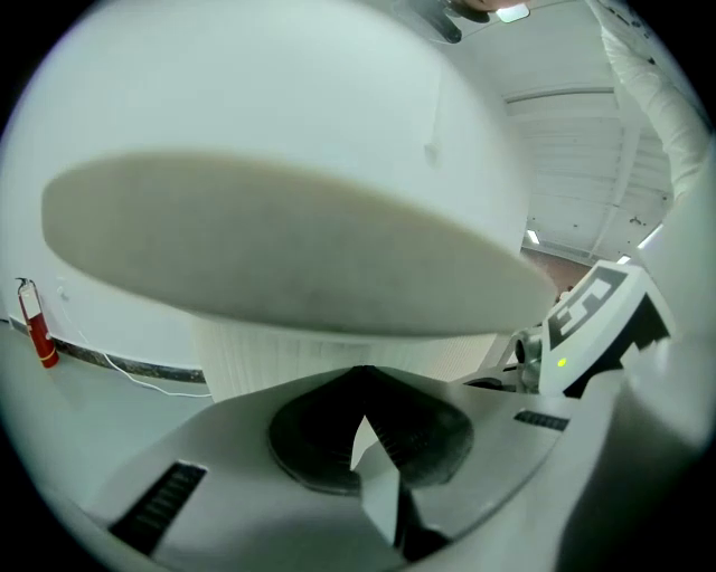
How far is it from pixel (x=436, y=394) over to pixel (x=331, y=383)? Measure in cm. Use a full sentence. In the real scene, pixel (x=436, y=394) and pixel (x=331, y=383) are separated by 5.0 cm, point to point.
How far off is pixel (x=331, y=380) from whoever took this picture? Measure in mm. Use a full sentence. Seen from the camera, pixel (x=331, y=380) lies at a depth of 81 mm.
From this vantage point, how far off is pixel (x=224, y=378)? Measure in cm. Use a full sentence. The z-distance from the camera to pixel (x=224, y=378) is 12.9 cm.
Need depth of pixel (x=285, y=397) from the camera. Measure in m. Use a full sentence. From the viewpoint of this photo, pixel (x=285, y=397) is 0.064 m away.
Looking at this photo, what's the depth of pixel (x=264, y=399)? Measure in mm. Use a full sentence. Pixel (x=264, y=399) appears at a camera distance of 60 mm.
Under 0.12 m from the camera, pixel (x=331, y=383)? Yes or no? yes
